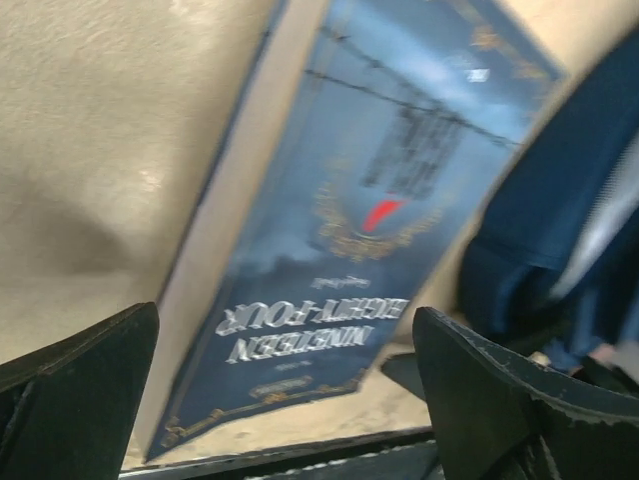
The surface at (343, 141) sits 151mm from the camera.
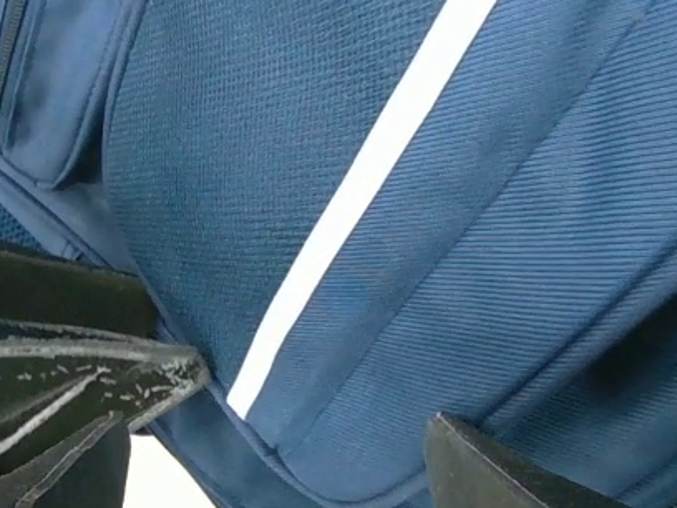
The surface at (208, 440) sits 252mm from the camera.
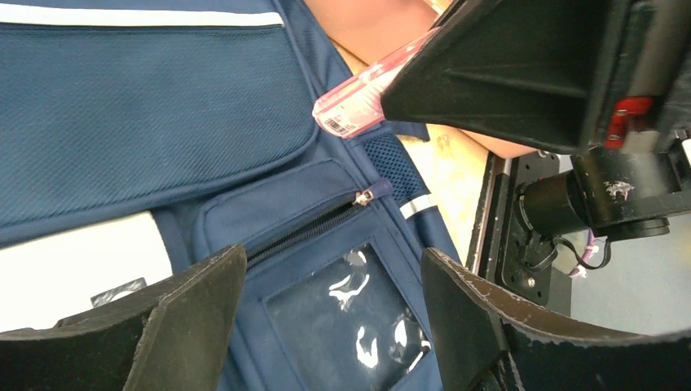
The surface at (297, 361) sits 195mm from the camera.
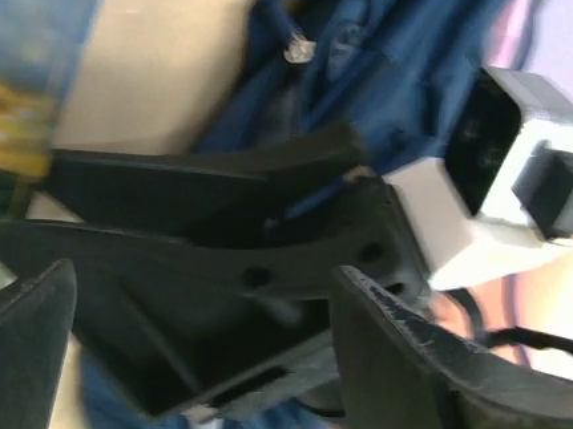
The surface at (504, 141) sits 182mm from the camera.
